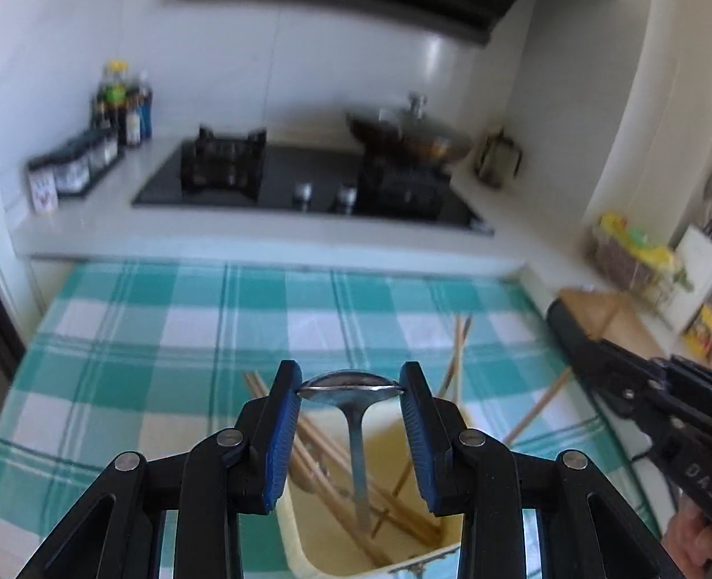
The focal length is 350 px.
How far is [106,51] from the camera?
1.915 ft

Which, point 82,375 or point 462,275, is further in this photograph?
point 462,275

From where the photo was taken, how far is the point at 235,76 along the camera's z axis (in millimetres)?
812

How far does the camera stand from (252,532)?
257 mm

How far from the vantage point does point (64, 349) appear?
0.338 m

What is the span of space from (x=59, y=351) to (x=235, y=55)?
0.859 m

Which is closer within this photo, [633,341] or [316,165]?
[633,341]

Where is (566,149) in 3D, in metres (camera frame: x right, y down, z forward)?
(0.574, -0.376, 0.770)

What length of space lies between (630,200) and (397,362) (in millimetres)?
828

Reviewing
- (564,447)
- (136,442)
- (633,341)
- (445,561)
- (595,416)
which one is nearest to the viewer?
(445,561)

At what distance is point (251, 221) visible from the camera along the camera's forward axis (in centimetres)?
56.4

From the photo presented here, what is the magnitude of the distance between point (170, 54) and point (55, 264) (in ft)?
2.177

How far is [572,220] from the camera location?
0.773 metres

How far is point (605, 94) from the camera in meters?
0.606

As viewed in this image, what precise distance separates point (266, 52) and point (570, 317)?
97.9cm

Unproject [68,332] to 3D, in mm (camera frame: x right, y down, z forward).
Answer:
(-395, 62, 359)

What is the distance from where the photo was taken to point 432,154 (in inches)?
26.68
